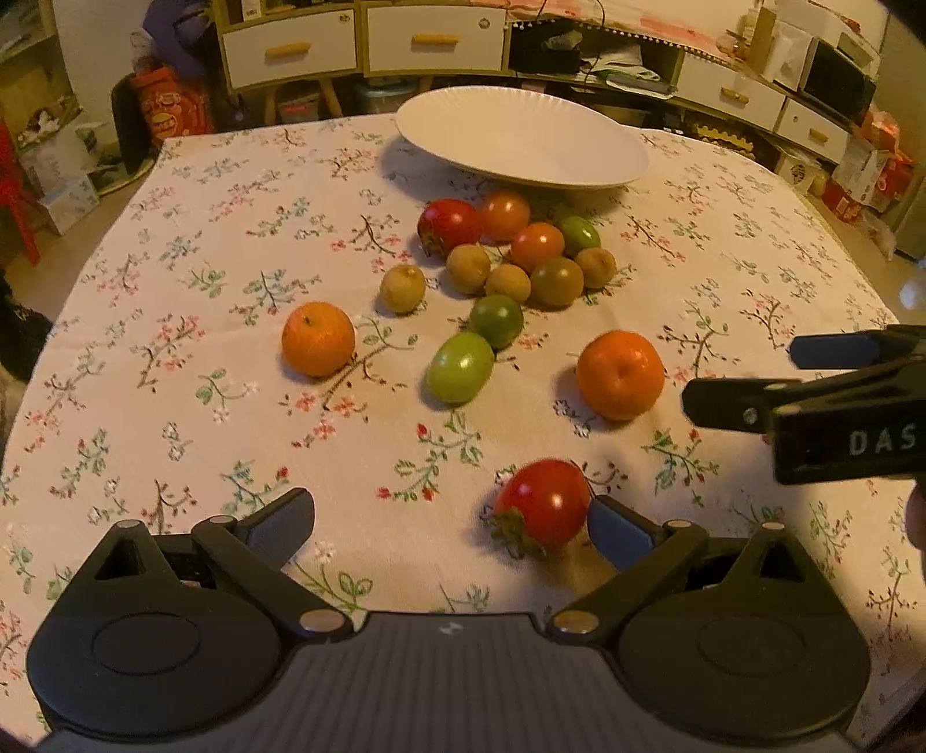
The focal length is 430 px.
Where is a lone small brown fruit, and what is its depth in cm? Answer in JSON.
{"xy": [401, 287], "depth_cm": 21.8}
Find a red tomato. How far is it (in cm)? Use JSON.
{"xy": [543, 503], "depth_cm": 14.4}
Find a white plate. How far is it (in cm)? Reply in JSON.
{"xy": [521, 138], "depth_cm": 34.2}
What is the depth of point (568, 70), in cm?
90.5
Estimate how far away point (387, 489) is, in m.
0.178
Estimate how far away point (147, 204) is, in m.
0.301
